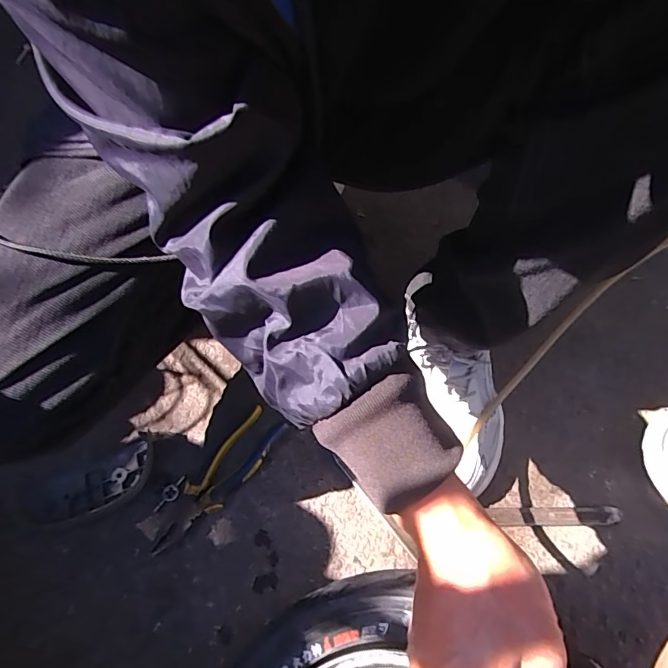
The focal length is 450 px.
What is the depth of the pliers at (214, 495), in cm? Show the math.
Edges: (151, 541), (286, 422)
Real size parallel to the image plane ≈ 20.9 cm
Size in pixels = √((286 - 151)² + (541 - 422)²) = 180 px
Distance from the camera = focal length · real size / size in pixels = 450 · 20.9 / 180 = 52.2 cm
